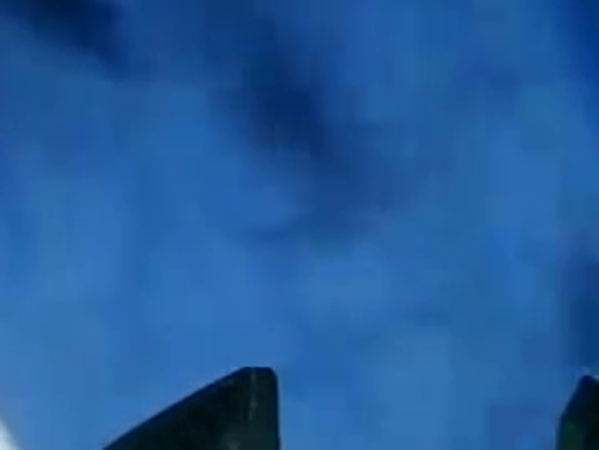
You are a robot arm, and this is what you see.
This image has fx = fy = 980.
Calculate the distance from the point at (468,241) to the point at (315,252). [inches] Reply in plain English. The point at (315,252) lies at a distance from the point at (468,241) of about 1 inch.
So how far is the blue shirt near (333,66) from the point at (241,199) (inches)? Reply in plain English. The blue shirt near (333,66) and the point at (241,199) are 1 inch apart.
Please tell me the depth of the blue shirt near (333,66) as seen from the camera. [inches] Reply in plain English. The z-distance from the camera to the blue shirt near (333,66) is 6 inches.
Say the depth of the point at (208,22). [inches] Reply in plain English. The z-distance from the camera to the point at (208,22) is 6 inches.
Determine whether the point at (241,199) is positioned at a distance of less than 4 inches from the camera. No
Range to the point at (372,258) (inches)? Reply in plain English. The camera depth at the point at (372,258) is 6 inches.
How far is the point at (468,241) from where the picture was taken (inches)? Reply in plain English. The z-distance from the camera to the point at (468,241) is 6 inches.
